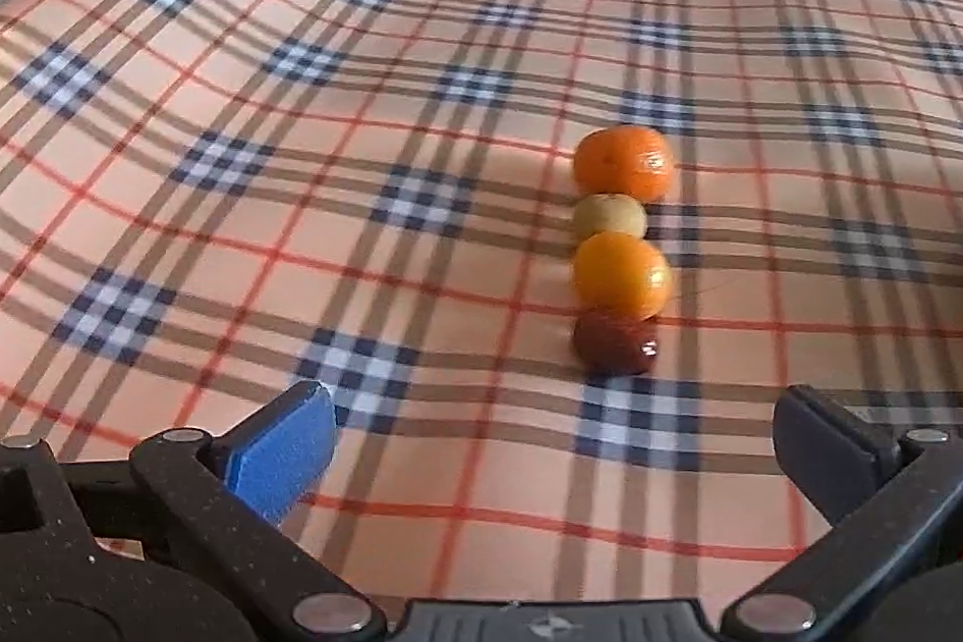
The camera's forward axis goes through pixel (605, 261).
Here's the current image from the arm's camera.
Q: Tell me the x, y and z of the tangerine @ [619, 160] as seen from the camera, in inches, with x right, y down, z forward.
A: (0.9, -0.8, 12.3)
